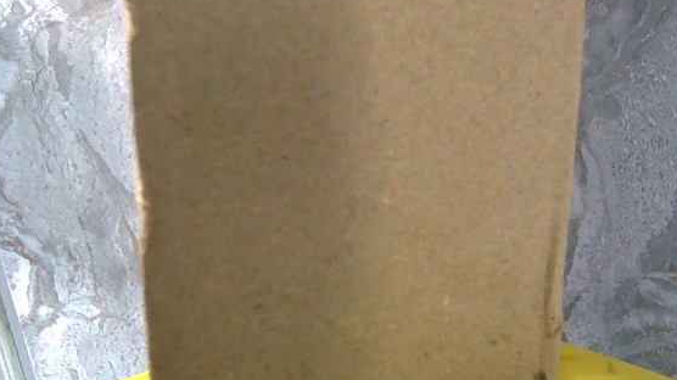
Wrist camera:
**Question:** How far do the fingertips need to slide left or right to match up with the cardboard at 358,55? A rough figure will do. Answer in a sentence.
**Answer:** The left/right gap between the gripper fingers and the cardboard at 358,55 measures 4 mm left.

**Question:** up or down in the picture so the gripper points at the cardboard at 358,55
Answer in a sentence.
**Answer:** Judging by the wrist camera, the tool tip reaches alignment with the cardboard at 358,55 by moving up.

